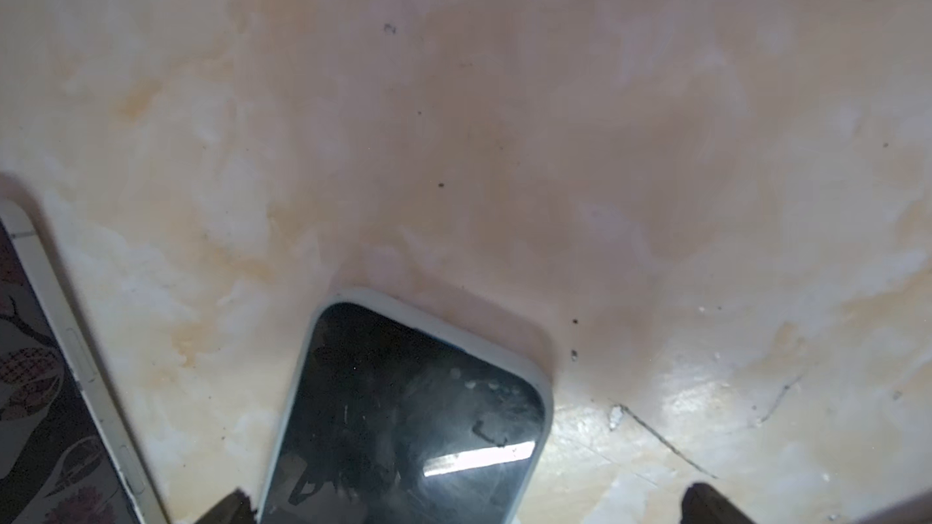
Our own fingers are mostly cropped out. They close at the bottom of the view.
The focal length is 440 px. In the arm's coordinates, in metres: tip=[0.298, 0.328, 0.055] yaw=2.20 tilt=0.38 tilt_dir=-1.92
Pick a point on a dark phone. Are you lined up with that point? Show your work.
Dark phone: pixel (416, 428)
Where the gripper would land: (485, 433)
Error right in the picture ≈ -0.020 m
Error up in the picture ≈ 0.000 m
Picture right, in the arm's axes = (cos(yaw), sin(yaw)) = (cos(2.20), sin(2.20)) = (-0.589, 0.808)
Picture up, in the arm's axes = (-sin(yaw), cos(yaw)) = (-0.808, -0.589)
Move = error right × picture right + error up × picture up = -0.020 × (-0.589, 0.808) + 0.000 × (-0.808, -0.589) = (0.012, -0.016) m
Goal = tip + move = (0.298, 0.328) + (0.012, -0.016) = (0.310, 0.312) m
Distance to move = √(0.012² + (-0.016)²) = 0.02000 m
Lined up (within 0.02 m)? 0.02000 ≥ 0.02, so no
